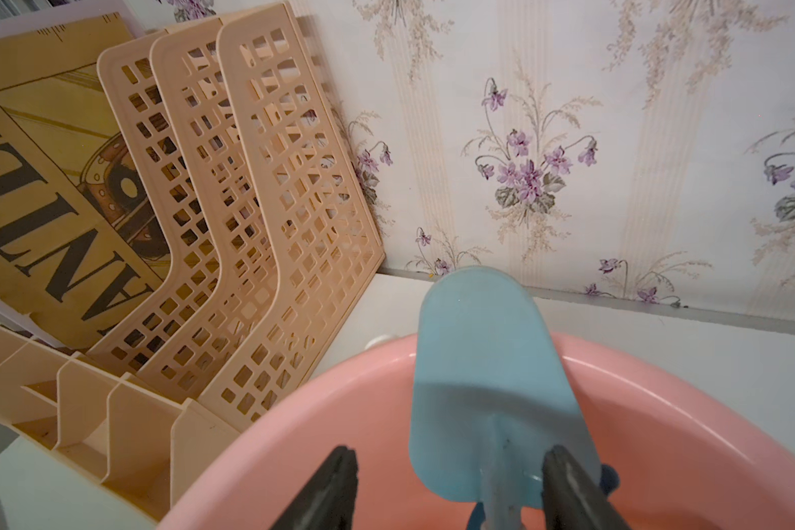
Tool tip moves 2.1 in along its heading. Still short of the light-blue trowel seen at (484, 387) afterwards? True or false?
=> false
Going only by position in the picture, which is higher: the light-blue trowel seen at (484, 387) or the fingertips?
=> the light-blue trowel seen at (484, 387)
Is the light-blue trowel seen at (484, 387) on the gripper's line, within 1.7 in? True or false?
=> true
